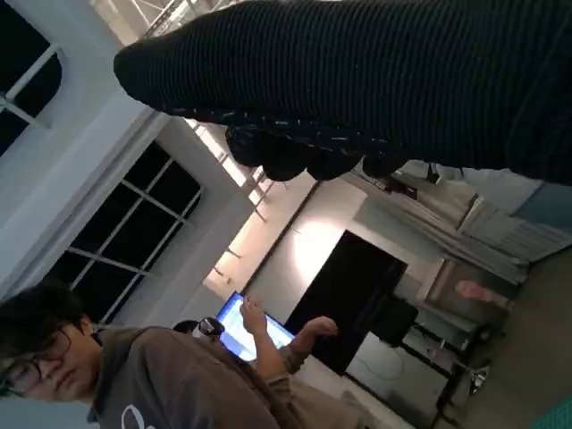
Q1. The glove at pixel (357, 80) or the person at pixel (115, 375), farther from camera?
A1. The person

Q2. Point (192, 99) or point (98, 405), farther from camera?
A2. Point (98, 405)

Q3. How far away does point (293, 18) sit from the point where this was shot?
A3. 2.6 inches

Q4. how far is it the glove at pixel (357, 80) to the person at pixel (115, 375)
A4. 29.3 inches

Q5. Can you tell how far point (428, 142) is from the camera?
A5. 2.4 inches

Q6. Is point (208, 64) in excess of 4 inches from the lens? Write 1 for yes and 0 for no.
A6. 0

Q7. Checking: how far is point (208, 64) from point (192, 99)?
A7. 0.3 inches

